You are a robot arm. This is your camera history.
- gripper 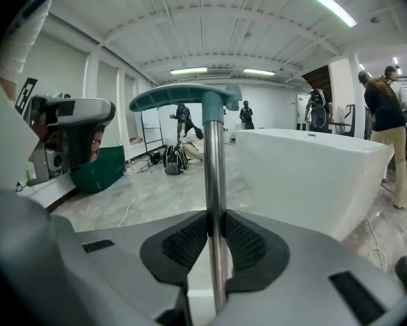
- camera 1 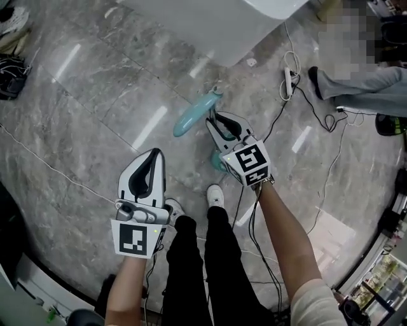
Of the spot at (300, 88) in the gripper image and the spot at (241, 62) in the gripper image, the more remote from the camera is the spot at (300, 88) in the gripper image.
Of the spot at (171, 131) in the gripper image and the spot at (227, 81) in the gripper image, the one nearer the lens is the spot at (227, 81) in the gripper image.
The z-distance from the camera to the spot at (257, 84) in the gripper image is 3.78m.
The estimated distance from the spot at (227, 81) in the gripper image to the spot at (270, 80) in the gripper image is 2.02m.
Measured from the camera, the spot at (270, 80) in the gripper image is 3.53m away.
